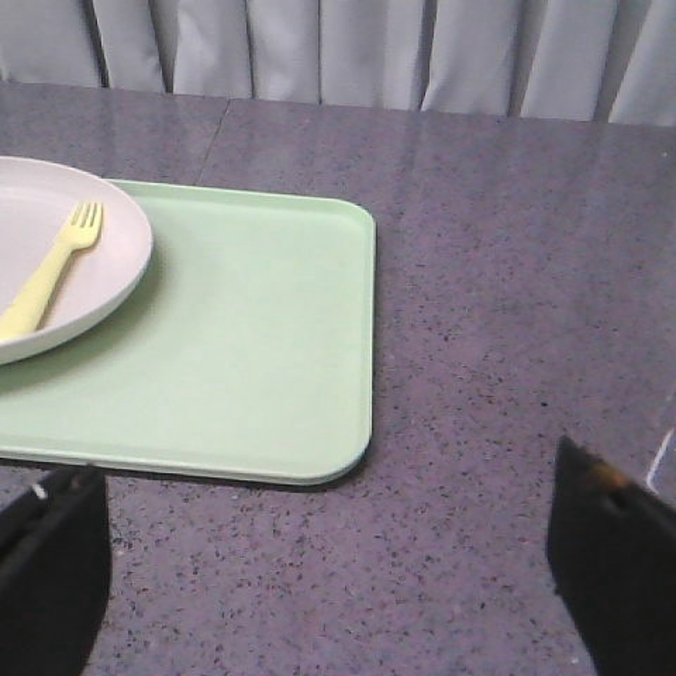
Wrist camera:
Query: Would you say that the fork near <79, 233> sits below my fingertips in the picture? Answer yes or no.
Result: No.
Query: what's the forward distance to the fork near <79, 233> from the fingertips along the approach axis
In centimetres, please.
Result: I'd say 37.4 centimetres.
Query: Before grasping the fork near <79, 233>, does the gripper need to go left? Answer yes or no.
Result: yes
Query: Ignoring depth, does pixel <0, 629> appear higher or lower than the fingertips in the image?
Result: In the image, pixel <0, 629> appears lower than the fingertips.
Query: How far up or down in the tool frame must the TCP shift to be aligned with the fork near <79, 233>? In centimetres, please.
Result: It's 4.1 centimetres down.
